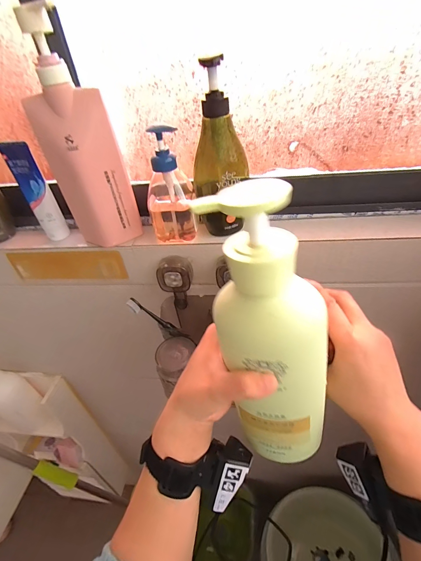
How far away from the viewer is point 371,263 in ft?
1.359

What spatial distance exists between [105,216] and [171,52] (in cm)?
23.5

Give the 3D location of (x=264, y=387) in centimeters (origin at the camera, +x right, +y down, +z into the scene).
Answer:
(3.9, 7.8, 20.3)

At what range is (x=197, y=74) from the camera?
14.43 inches

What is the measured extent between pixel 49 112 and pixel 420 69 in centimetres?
45.6

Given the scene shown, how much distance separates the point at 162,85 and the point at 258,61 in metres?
0.131

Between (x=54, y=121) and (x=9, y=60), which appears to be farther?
(x=9, y=60)

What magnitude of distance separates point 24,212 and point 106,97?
11.75 inches

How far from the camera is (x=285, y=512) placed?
0.905m

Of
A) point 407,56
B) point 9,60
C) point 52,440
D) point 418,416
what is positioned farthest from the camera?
point 52,440

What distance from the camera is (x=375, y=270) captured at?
1.386 ft

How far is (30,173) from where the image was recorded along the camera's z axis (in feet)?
1.395

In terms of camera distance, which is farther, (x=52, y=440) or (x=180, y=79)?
(x=52, y=440)

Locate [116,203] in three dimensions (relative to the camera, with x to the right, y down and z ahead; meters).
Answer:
(-0.144, -0.118, 0.424)

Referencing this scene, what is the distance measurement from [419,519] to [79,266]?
1.761 feet

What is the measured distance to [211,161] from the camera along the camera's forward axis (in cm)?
38.0

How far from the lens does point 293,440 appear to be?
0.860 feet

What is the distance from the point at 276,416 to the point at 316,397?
0.126ft

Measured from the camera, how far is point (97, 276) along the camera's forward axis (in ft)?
1.661

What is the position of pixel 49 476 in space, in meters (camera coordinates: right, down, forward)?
(-0.441, 0.539, 0.764)

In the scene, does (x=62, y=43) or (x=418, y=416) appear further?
(x=62, y=43)

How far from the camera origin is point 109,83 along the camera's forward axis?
0.387m

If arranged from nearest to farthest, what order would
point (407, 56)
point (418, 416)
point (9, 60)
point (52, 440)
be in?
1. point (418, 416)
2. point (407, 56)
3. point (9, 60)
4. point (52, 440)
